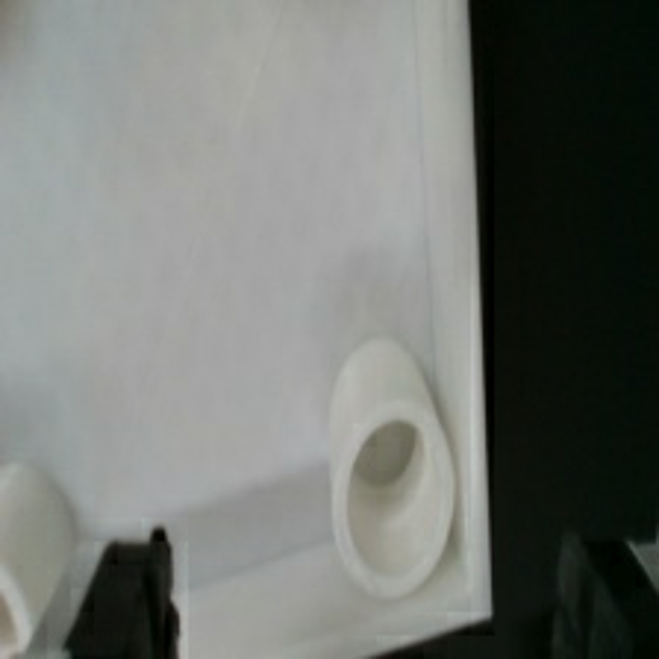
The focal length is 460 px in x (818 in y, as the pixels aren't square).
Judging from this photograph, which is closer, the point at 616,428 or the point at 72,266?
the point at 72,266

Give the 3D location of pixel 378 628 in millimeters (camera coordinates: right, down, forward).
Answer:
(12, 47, 129)

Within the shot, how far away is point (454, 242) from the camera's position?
13.1cm

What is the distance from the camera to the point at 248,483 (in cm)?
14.6

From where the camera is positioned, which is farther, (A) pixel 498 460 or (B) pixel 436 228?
(A) pixel 498 460

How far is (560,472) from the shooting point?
159 mm

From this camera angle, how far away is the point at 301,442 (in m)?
0.145

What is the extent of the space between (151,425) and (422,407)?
8.1 centimetres

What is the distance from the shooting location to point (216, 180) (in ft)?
0.431

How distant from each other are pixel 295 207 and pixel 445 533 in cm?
6.6

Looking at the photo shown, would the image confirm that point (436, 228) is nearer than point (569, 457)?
Yes

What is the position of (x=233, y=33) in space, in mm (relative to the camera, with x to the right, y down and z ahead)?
(-27, -44, 126)

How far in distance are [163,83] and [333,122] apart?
4.7cm

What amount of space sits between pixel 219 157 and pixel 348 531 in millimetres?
68

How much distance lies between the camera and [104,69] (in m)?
0.124

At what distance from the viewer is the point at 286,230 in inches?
5.32

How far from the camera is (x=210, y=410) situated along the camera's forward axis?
0.464ft

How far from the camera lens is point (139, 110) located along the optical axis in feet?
0.416

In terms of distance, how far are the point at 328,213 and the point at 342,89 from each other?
0.065ft

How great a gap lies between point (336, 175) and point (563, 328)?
7.9 centimetres

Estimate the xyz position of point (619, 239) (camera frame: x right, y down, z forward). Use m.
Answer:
(0.090, -0.015, 0.147)
